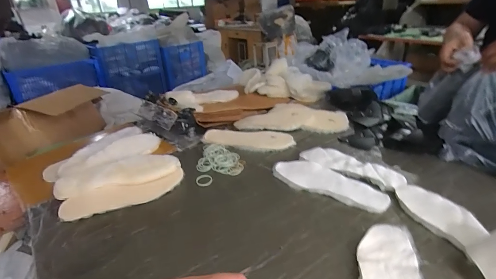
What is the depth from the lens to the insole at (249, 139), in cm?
88.7
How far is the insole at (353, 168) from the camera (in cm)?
75.1
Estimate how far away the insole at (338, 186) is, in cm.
68.8
